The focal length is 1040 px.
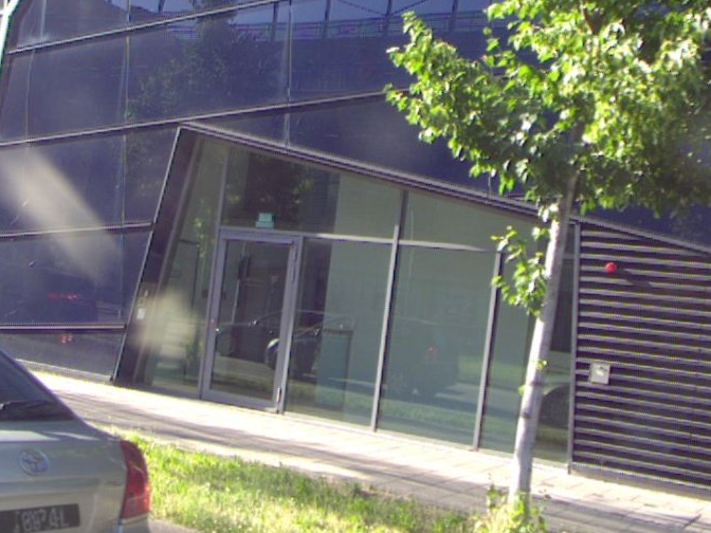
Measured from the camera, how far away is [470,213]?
1445 cm

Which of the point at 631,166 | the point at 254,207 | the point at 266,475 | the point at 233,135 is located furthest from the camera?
the point at 254,207

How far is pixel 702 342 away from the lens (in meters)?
10.9

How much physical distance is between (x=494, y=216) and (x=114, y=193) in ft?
18.0

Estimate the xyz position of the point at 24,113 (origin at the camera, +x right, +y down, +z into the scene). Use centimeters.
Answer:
(-501, -221, 1561)

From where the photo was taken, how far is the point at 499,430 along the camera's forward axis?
16.2 meters

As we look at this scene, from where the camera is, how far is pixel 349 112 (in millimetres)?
12959

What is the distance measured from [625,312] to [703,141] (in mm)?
5263

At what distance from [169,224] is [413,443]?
15.2 feet

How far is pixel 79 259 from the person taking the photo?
48.7 feet

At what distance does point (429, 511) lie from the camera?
27.8ft

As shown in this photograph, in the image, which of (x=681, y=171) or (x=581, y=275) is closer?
(x=681, y=171)

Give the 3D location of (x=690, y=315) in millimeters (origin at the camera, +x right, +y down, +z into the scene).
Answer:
(3411, 496, 10947)

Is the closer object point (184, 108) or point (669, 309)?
point (669, 309)

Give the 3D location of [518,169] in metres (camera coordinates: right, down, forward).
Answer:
(1.06, -0.61, 6.99)

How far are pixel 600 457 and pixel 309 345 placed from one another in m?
12.5

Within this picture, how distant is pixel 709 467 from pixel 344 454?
3.69 meters

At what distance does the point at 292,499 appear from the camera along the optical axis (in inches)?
325

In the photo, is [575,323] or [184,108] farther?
[184,108]

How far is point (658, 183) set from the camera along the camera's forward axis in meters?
7.23

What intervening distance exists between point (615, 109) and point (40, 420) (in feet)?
11.5

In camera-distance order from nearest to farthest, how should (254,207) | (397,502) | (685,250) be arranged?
(397,502), (685,250), (254,207)

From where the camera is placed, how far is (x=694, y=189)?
7.17 metres
